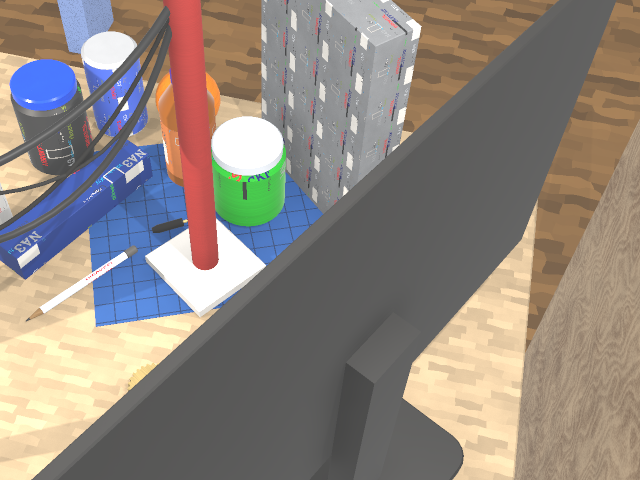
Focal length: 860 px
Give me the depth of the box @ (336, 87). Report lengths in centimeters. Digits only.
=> 86.6
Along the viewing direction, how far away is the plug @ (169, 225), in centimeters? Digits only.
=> 99.9
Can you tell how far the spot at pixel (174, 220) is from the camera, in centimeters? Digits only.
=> 100.3
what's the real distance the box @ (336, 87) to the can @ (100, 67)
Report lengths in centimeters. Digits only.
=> 30.3
